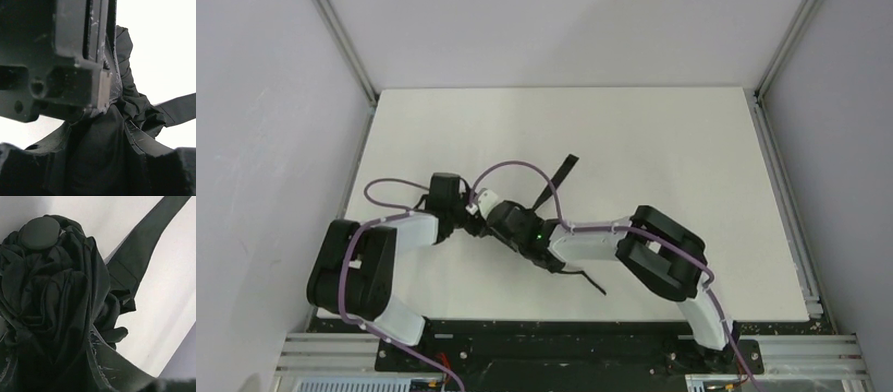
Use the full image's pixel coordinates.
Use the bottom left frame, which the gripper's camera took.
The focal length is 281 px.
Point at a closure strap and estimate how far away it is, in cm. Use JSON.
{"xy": [171, 204], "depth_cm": 22.9}
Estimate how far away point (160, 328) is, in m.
0.45
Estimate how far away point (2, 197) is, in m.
0.11
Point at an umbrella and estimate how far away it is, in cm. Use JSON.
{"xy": [52, 291], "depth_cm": 10.3}
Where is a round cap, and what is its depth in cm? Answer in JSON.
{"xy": [41, 234], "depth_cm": 11.4}
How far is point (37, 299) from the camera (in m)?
0.11
